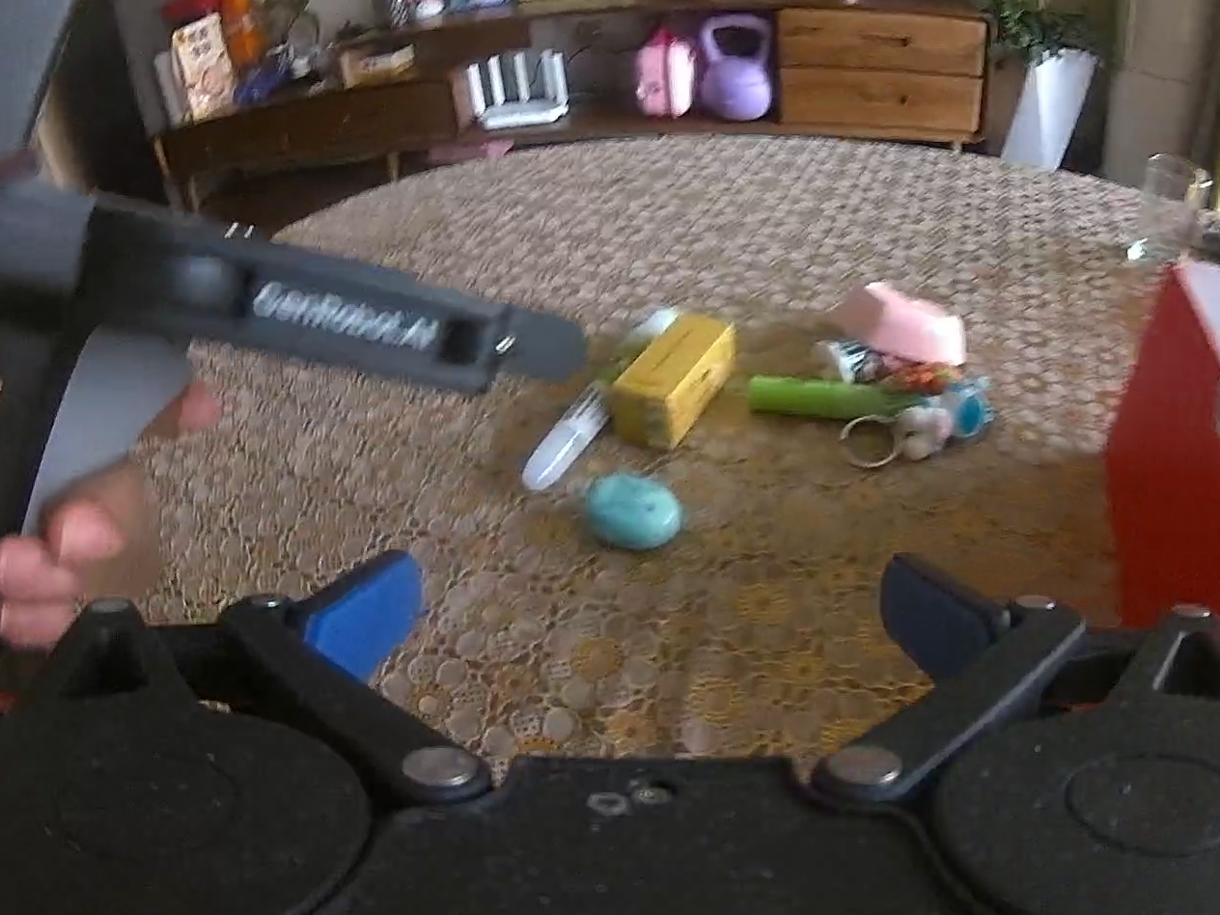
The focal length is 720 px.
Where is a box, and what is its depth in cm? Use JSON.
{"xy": [671, 383], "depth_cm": 32.6}
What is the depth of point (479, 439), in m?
0.35
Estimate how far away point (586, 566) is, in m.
0.29
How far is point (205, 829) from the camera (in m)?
0.04
